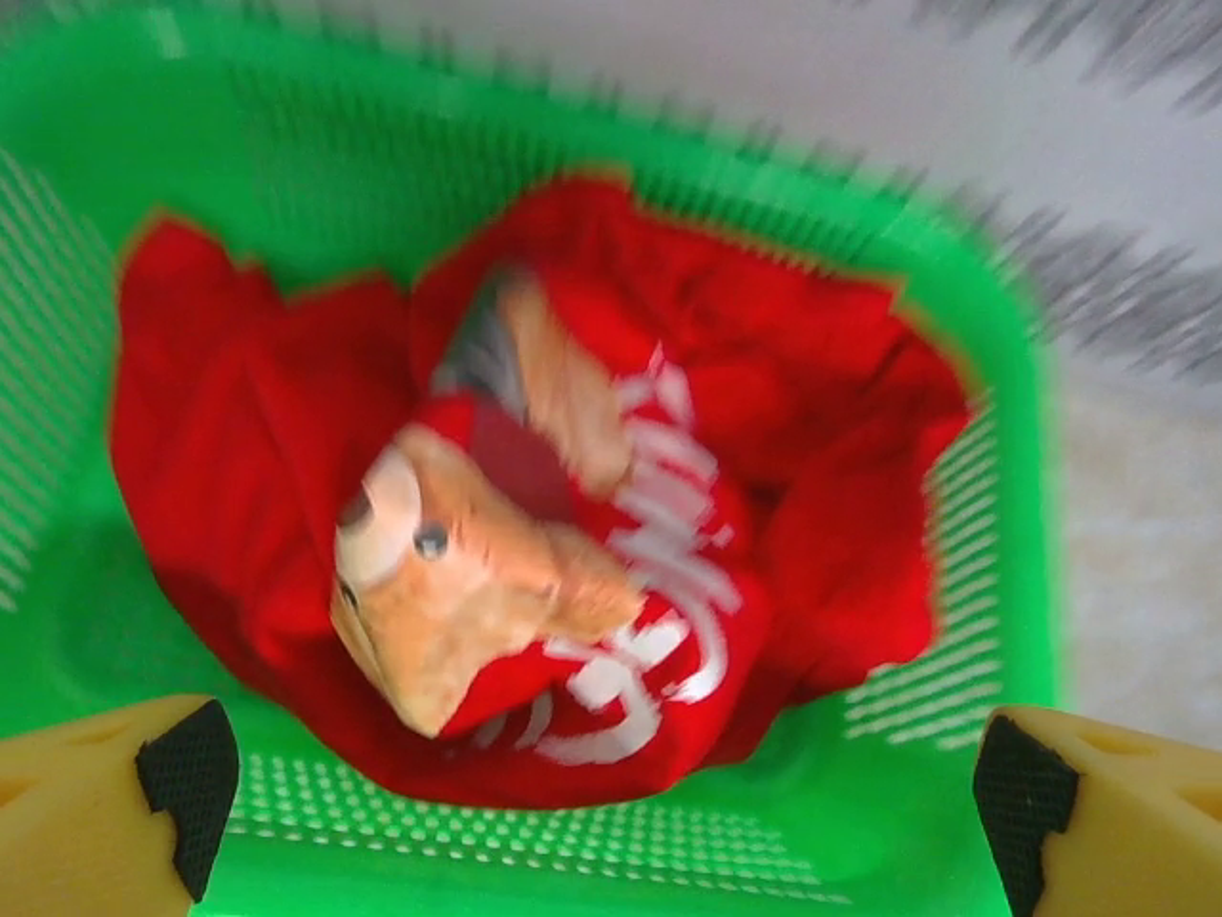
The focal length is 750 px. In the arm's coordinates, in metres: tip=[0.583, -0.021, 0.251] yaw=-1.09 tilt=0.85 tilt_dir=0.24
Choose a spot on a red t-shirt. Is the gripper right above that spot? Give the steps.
Red t-shirt: pixel (575, 518)
Going straight down, the gripper lands at: (466, 746)
Offset right in the image ~ 0.021 m
Offset up in the image ~ 0.061 m
Image right, in the arm's axes = (cos(yaw), sin(yaw)) = (cos(-1.09), sin(-1.09)) = (0.462, -0.887)
Image up, in the arm's axes = (-sin(yaw), cos(yaw)) = (0.887, 0.462)
Move = offset right * image right + offset up * image up = 0.021 * (0.462, -0.887) + 0.061 * (0.887, 0.462) = (0.064, 0.010) m
Target = tip + move = (0.583, -0.021) + (0.064, 0.010) = (0.647, -0.011) m
Length of the move = sqrt(0.064**2 + 0.010**2) = 0.065 m
Lined up (within 0.02 m)? 0.065 >= 0.02, so no
